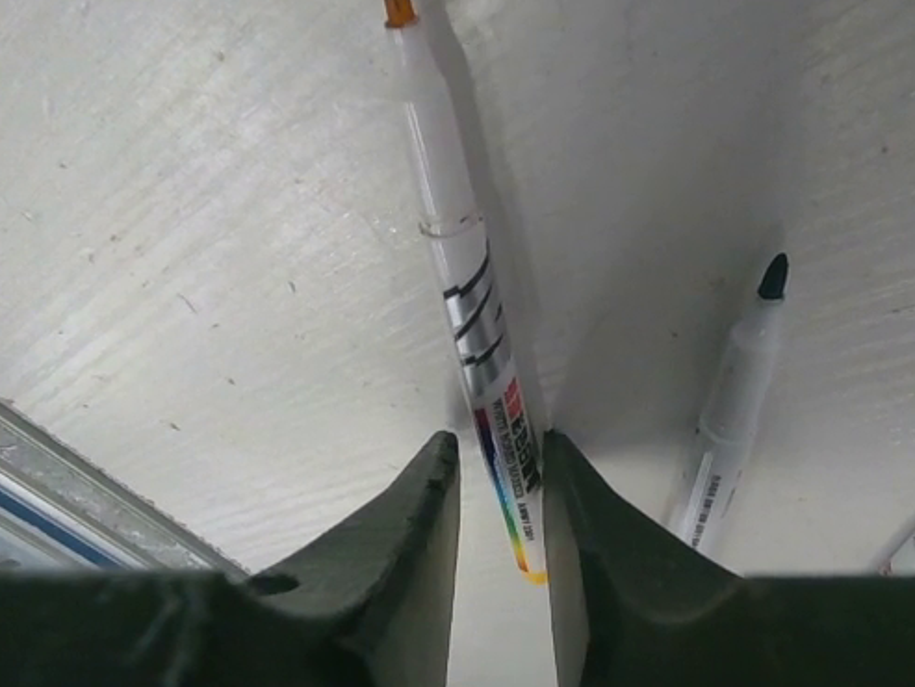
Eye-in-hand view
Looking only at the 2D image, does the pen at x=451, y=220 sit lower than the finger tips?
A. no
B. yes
A
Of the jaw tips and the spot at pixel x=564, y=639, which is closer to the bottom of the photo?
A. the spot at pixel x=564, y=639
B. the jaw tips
A
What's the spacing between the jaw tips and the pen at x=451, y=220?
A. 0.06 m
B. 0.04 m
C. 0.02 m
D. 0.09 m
A
